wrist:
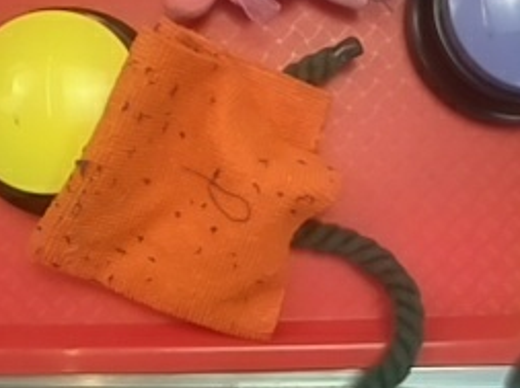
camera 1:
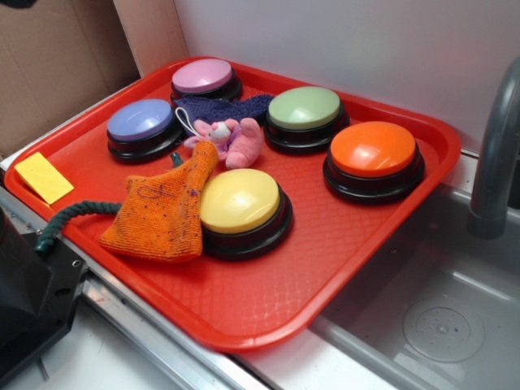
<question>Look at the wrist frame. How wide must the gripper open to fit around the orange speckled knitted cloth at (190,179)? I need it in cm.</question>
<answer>8.1 centimetres</answer>
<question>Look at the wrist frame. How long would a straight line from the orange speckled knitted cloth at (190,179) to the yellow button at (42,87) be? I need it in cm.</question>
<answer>6.5 centimetres</answer>
